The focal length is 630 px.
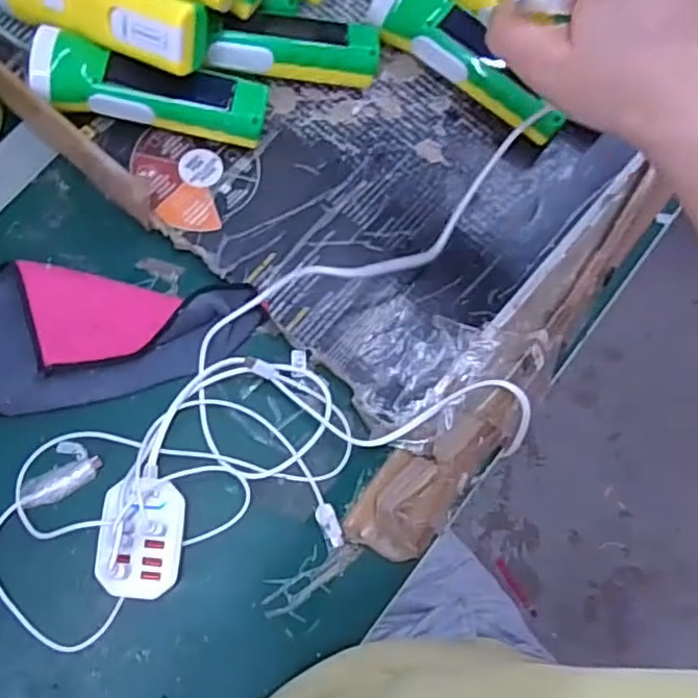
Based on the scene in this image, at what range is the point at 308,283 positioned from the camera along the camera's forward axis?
1.517 ft

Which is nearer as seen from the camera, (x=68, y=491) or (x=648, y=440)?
(x=68, y=491)

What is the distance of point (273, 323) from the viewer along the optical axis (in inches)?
17.76

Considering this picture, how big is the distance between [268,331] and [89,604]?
222 millimetres

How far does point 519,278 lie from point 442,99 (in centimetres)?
15.9

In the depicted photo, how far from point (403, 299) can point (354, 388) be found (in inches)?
3.00

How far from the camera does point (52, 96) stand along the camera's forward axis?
0.434 m

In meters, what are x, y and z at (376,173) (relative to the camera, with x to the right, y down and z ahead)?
(0.016, -0.130, 0.506)

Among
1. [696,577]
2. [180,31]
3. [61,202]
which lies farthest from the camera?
[696,577]

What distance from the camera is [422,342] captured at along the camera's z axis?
46.5 centimetres

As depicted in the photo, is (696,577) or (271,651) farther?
(696,577)

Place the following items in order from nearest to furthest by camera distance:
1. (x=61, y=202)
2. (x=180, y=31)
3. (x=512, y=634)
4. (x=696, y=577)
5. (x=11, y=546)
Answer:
(x=11, y=546), (x=180, y=31), (x=61, y=202), (x=512, y=634), (x=696, y=577)

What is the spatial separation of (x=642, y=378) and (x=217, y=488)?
3.615ft

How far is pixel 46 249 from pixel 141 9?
173mm

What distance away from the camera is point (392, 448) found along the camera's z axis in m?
0.445

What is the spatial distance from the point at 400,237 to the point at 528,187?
0.106 m

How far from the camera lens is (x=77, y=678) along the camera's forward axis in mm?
359

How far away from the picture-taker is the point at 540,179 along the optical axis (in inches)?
20.75

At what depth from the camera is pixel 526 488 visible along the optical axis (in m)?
1.247

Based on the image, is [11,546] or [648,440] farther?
[648,440]

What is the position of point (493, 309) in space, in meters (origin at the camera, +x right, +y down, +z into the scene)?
(0.097, -0.025, 0.483)

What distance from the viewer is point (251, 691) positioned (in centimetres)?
38.0

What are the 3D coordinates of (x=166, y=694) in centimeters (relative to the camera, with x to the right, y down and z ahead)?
(-11.6, 22.1, 36.8)
